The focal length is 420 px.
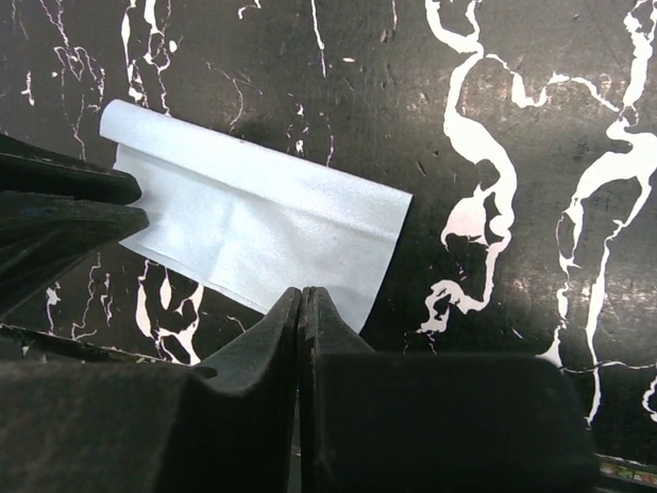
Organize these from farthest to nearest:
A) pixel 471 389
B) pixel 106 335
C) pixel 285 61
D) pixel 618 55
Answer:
pixel 106 335
pixel 285 61
pixel 618 55
pixel 471 389

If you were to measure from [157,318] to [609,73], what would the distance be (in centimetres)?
20.4

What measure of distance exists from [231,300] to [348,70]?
0.107 meters

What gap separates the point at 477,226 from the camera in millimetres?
146

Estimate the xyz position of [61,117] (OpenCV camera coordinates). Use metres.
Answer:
(-0.133, -0.064, 0.205)

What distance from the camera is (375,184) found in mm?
155

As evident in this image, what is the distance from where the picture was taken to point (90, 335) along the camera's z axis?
0.220 metres

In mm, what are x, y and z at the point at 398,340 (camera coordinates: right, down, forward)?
(27, 36, 162)

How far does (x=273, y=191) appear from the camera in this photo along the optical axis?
16.4 centimetres

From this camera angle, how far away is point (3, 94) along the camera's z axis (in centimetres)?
21.6

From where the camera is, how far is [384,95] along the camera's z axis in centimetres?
15.1

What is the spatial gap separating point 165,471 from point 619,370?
0.508 feet

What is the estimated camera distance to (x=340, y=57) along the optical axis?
15.4 centimetres

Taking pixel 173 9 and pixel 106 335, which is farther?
pixel 106 335

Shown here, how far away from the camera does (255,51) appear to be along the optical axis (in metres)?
0.165

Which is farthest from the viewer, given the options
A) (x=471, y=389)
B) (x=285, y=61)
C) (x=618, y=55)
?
(x=285, y=61)

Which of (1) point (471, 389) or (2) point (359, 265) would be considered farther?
(2) point (359, 265)

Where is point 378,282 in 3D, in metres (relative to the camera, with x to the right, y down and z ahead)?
(0.019, 0.014, 0.159)

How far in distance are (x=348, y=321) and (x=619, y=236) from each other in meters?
0.096

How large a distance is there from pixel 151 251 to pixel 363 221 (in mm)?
105

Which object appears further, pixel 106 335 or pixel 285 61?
pixel 106 335

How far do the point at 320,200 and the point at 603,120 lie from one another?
9.6 centimetres

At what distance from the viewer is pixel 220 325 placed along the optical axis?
19.0 cm
